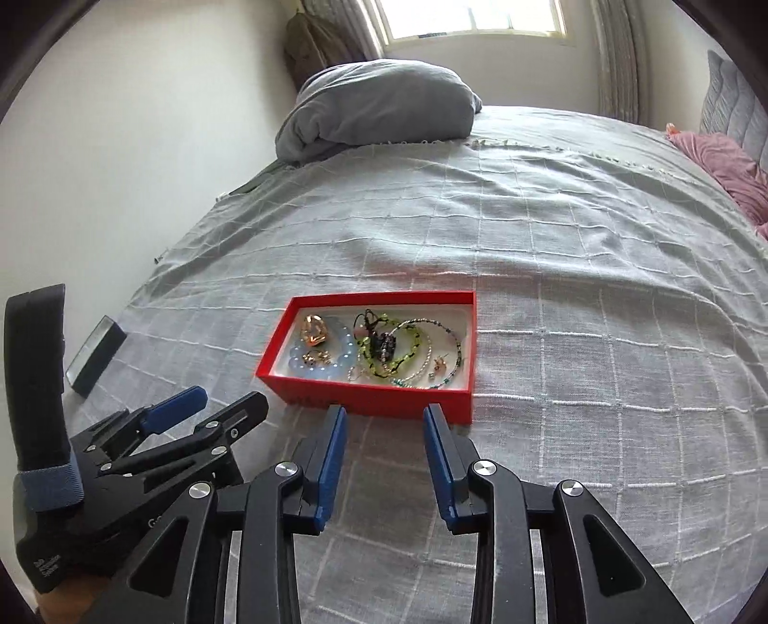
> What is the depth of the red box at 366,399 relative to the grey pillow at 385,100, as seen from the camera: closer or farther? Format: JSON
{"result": "closer"}
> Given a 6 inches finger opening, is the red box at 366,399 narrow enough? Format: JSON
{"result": true}
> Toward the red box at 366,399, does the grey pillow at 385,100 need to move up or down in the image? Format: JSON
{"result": "down"}
